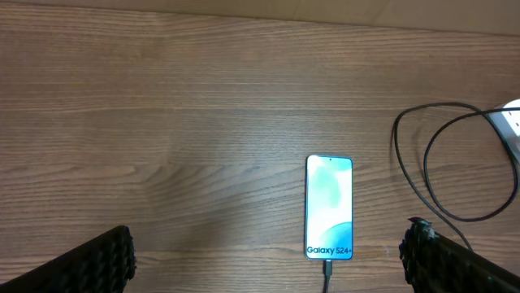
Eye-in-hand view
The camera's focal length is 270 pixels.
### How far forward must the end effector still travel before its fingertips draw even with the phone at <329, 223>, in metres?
0.244m

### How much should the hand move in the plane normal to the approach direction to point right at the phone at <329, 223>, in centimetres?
right: 10.6cm, down: 21.3cm

